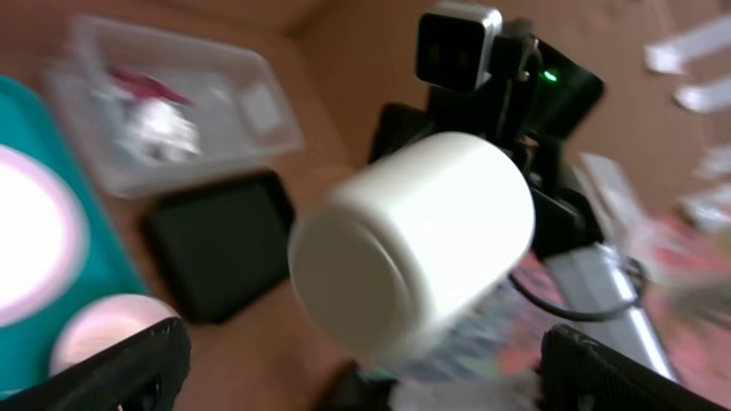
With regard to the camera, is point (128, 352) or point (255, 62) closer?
point (128, 352)

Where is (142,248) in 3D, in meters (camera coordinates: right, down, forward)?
(-0.286, 0.053, 0.468)

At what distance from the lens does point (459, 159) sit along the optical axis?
0.149 metres

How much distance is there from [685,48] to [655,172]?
281 millimetres

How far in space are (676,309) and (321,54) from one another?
119.7cm

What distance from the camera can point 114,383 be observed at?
2.68 inches

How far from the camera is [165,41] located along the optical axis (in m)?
0.500

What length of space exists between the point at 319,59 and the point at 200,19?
346mm

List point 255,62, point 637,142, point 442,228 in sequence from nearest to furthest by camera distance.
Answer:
point 442,228
point 255,62
point 637,142

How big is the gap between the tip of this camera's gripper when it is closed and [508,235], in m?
0.076

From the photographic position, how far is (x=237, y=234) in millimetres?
601

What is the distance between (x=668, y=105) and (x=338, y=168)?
0.784 meters

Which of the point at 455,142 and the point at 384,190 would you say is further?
the point at 455,142

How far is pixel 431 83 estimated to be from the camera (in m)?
0.230

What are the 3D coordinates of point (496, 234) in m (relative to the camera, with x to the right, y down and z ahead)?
(0.048, 0.010, 0.137)

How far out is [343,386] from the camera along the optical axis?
2.120 ft

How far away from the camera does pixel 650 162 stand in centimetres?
89.3

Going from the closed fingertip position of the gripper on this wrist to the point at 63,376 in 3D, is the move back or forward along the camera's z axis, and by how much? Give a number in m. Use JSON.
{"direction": "back", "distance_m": 0.033}

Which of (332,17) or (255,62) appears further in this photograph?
(332,17)

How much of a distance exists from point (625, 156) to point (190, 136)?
3.167ft

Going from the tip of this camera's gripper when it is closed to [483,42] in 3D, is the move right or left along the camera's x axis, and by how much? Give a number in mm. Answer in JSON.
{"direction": "right", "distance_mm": 64}

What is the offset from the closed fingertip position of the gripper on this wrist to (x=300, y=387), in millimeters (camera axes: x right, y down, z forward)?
(-106, 261, 505)

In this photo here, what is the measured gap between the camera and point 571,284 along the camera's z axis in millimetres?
326

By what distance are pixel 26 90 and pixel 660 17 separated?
1.108 metres

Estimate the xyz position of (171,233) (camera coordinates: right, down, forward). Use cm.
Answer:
(-26.8, 3.7, 50.9)

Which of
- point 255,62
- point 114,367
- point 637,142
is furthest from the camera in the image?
point 637,142

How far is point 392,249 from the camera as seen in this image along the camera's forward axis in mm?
119
